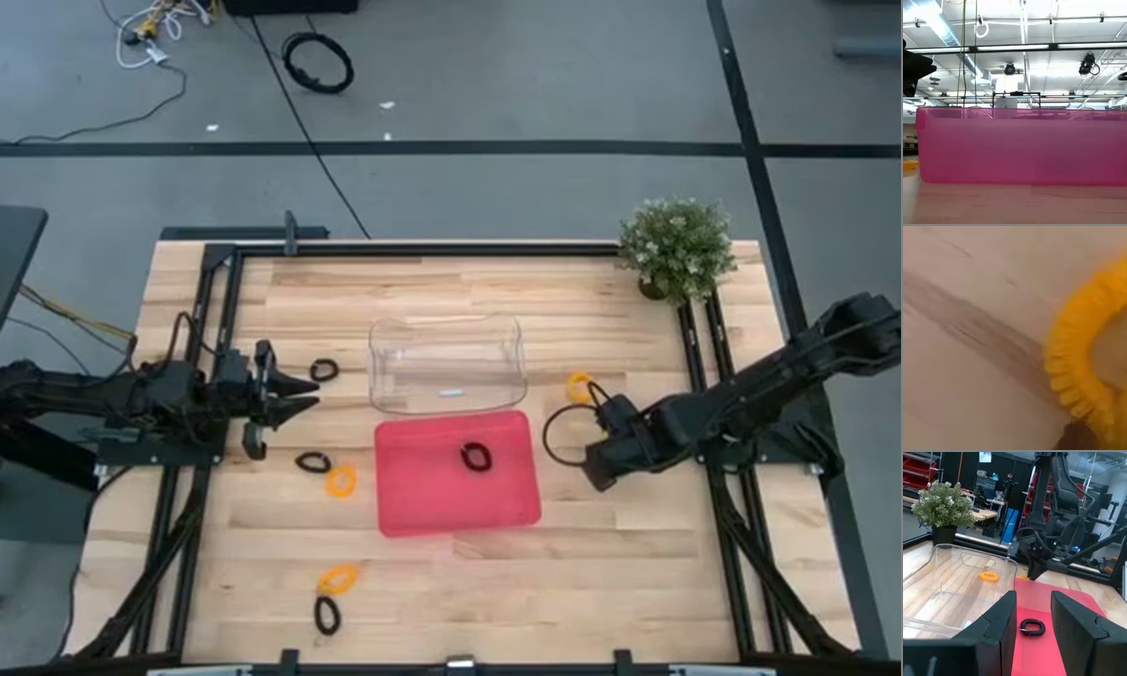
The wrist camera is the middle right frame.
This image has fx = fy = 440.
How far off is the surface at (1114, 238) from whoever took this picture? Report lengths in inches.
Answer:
3.9in or so.
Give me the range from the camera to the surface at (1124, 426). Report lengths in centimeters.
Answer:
The depth is 10.1cm.
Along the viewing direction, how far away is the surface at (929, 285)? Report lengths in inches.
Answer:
About 4.1in.
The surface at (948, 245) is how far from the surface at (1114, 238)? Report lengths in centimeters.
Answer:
About 3.7cm apart.
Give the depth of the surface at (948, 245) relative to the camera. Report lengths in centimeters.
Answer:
About 10.3cm.
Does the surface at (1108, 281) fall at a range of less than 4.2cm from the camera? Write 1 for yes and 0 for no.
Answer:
0
